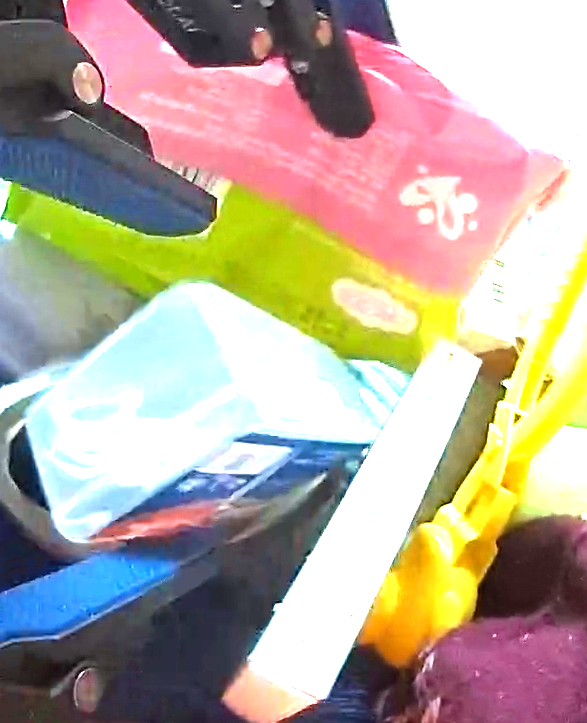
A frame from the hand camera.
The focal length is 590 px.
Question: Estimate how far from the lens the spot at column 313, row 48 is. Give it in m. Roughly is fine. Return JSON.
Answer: {"value_m": 0.13}

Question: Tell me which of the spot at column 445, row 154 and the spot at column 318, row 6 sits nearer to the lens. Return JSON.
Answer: {"value": "spot at column 318, row 6"}

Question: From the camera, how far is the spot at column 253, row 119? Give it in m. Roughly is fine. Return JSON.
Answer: {"value_m": 0.17}

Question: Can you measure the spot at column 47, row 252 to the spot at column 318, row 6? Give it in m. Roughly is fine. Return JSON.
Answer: {"value_m": 0.12}

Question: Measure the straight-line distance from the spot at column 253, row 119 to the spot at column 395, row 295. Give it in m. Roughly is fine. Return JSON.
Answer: {"value_m": 0.07}

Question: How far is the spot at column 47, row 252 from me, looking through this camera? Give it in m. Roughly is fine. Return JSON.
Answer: {"value_m": 0.19}

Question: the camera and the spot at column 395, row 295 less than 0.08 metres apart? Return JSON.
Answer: {"value": false}

